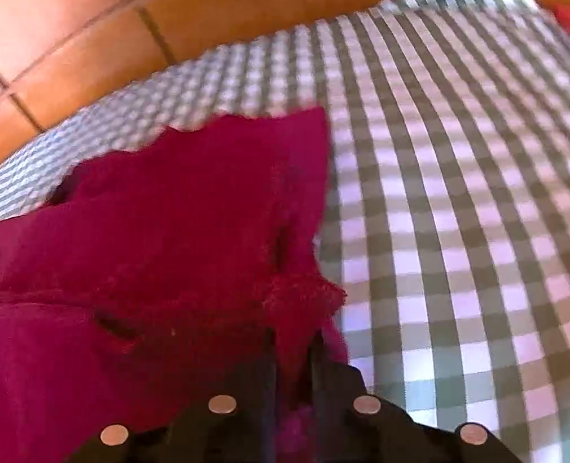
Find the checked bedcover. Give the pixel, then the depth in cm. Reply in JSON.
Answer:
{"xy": [515, 215], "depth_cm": 18.4}

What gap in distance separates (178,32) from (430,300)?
1.772 ft

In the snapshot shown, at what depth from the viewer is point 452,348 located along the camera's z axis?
15.3cm

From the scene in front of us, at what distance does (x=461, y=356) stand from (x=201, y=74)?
0.427 m

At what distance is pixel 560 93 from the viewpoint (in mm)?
231

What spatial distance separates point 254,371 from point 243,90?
13.04 inches

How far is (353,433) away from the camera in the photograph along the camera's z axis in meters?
0.067

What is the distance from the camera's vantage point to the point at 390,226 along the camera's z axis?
8.11 inches

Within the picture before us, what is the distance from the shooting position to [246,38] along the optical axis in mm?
495

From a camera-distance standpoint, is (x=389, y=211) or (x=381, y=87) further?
(x=381, y=87)

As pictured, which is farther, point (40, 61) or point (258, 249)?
point (40, 61)

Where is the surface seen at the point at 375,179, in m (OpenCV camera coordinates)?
(0.061, -0.036, 0.232)

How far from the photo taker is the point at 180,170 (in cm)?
27.1

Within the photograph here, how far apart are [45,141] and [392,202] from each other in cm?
62.4

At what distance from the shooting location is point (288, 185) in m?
0.231

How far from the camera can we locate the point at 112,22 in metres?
0.459

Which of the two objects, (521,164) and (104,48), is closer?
(521,164)

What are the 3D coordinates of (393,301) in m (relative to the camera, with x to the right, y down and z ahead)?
(0.058, 0.037, 0.178)
